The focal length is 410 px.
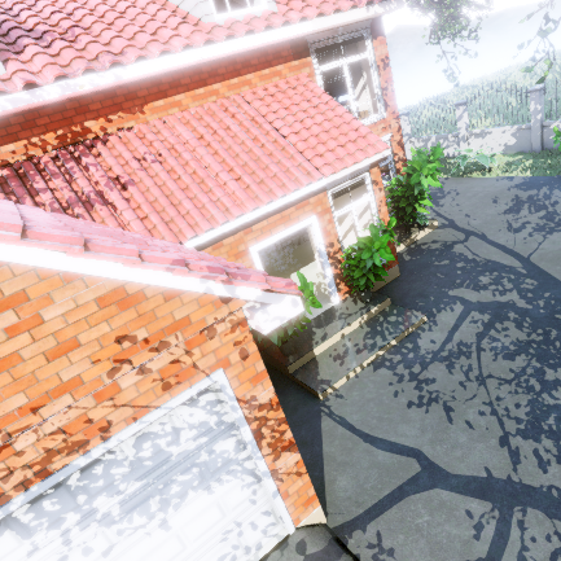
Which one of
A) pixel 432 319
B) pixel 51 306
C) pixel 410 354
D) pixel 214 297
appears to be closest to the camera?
pixel 51 306

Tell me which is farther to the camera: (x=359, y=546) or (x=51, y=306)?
(x=359, y=546)

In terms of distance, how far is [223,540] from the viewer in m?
4.64

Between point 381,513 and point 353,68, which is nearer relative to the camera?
point 381,513

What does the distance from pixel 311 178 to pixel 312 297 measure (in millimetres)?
2600

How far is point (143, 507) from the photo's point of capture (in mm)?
4032

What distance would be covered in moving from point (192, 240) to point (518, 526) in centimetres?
629

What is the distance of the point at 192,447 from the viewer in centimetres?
421

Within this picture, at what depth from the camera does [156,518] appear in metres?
4.13

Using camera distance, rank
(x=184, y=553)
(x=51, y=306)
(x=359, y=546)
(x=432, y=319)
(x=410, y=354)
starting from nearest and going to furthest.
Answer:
(x=51, y=306)
(x=184, y=553)
(x=359, y=546)
(x=410, y=354)
(x=432, y=319)

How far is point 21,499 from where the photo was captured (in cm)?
330

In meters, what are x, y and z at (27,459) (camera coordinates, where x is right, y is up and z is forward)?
(-2.00, -1.42, 3.31)

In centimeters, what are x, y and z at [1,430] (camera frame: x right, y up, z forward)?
(-211, -115, 318)

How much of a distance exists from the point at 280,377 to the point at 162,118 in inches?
239

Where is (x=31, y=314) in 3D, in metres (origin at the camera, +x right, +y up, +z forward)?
(-1.85, -0.26, 3.15)

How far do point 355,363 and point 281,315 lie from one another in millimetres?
4414

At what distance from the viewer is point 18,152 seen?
26.0ft

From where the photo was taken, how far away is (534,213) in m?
11.9

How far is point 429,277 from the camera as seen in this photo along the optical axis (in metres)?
10.4

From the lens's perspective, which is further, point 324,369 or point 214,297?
point 324,369

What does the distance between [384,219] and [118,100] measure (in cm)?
644

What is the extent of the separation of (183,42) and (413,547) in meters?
9.41

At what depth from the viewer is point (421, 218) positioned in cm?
1296
